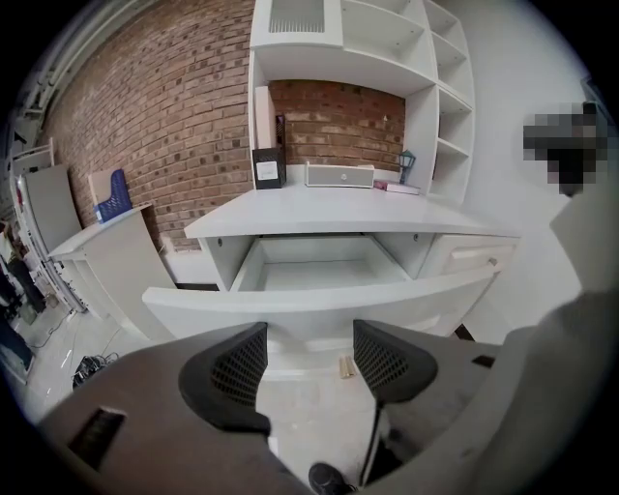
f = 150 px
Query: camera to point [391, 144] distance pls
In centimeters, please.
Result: Looks like 67.2 cm.
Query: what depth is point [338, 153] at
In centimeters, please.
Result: About 69.0 cm from the camera.
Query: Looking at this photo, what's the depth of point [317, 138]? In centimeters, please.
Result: Depth: 64.5 cm.
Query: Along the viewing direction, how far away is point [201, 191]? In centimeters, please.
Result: Estimated at 70.7 cm.
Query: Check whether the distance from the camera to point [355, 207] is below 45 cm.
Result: yes
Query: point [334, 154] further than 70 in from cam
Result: no
